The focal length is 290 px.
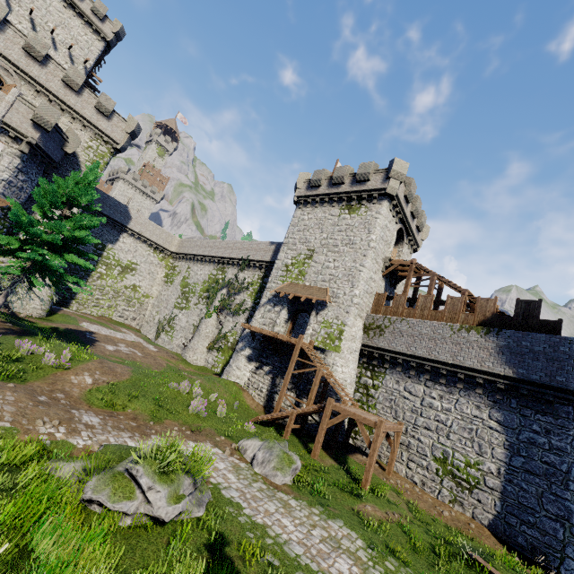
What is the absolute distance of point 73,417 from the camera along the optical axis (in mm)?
10711

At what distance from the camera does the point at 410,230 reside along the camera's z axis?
28859 millimetres

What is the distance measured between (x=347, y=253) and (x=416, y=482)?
54.0ft

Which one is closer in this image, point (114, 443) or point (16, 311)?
point (114, 443)

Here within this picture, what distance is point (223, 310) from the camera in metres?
35.0

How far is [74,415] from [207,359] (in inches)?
894

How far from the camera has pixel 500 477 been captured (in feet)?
47.2

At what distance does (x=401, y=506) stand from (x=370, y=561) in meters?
6.24

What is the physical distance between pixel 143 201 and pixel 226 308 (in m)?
57.6

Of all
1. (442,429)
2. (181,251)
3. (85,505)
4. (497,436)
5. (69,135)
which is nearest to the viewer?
(85,505)

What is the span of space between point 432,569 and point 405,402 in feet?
33.6

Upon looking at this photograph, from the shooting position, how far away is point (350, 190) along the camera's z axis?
26375mm

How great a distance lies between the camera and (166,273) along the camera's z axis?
151ft

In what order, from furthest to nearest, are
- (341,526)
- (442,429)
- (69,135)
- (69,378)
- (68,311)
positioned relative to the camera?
(68,311) → (69,135) → (442,429) → (69,378) → (341,526)

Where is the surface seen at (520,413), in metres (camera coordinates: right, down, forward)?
(12.05, 6.50, 14.80)

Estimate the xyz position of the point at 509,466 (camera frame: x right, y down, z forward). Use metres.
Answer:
(11.10, 8.96, 14.30)

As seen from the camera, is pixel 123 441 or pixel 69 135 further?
pixel 69 135

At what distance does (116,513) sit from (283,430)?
1381 centimetres

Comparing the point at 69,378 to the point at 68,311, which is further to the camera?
the point at 68,311

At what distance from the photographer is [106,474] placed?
290 inches

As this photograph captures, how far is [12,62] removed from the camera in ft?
80.9

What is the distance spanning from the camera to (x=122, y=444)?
10438 millimetres

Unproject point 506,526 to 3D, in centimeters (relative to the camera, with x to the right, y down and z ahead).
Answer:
(1036, 1133, 1355)
